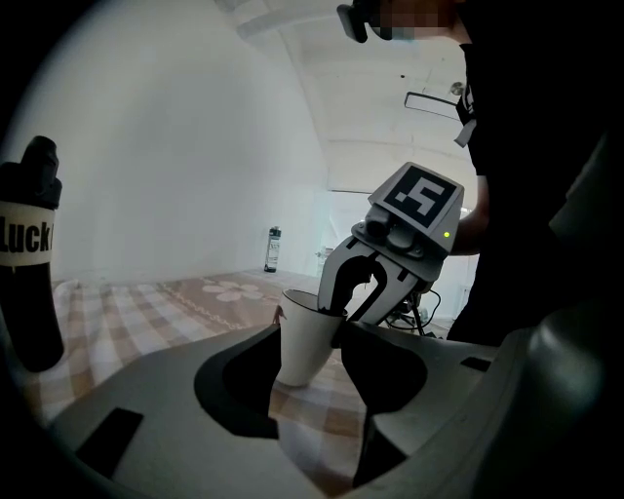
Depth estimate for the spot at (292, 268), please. Roughly 136.9 centimeters from the viewpoint.
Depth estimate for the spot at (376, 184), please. Roughly 250.0 centimeters from the viewpoint.
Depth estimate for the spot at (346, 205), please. Roughly 284.8 centimeters from the viewpoint.
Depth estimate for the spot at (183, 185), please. Roughly 36.0 centimeters from the viewpoint.
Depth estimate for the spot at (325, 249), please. Roughly 257.3 centimeters from the viewpoint.
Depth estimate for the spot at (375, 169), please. Roughly 245.0 centimeters from the viewpoint.
